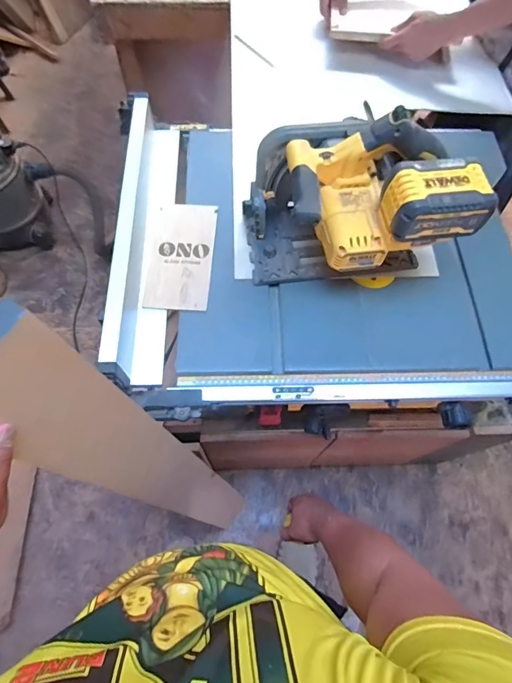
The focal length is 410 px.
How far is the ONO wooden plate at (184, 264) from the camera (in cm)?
75.0
